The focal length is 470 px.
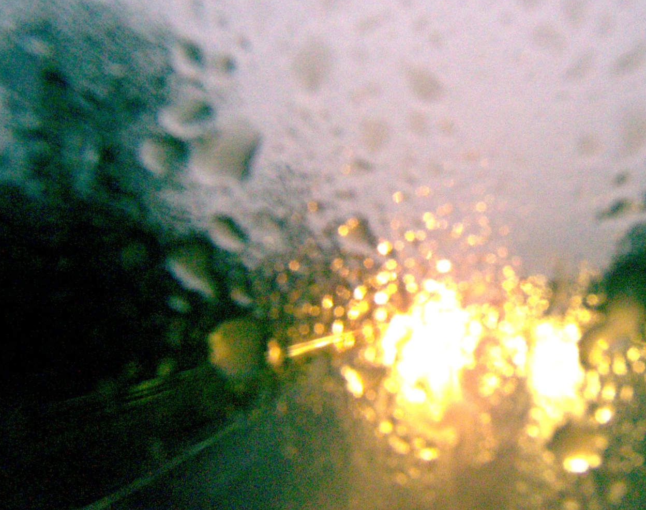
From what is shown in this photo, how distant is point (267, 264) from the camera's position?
35.5 metres

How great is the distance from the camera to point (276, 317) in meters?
36.0

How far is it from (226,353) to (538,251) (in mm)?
30747

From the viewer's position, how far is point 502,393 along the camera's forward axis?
856 cm

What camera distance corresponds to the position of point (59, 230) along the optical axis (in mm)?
18841

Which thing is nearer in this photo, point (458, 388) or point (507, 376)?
point (458, 388)

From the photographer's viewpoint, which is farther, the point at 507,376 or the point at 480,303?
the point at 507,376

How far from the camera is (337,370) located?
1373 centimetres

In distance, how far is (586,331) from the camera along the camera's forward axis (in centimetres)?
2405

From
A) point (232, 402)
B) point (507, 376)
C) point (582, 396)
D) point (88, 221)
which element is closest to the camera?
point (582, 396)

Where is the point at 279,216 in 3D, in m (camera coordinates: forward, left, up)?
(58.50, 4.69, 4.33)

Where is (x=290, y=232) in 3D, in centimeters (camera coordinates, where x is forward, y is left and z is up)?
(7025, 408, 306)

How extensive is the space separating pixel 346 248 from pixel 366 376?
60.0 metres

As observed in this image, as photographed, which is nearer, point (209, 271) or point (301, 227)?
point (301, 227)

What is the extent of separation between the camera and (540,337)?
73.8ft

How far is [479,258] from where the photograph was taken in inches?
125

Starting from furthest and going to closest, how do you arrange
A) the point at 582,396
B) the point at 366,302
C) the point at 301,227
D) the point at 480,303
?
the point at 301,227, the point at 366,302, the point at 582,396, the point at 480,303

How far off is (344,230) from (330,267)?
6.54 m

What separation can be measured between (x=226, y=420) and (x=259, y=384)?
388 cm

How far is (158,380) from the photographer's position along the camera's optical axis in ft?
80.0

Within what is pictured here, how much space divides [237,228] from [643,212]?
62279 millimetres

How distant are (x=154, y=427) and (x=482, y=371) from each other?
26.0ft

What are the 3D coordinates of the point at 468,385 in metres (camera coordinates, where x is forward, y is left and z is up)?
(9.35, -3.04, -2.74)
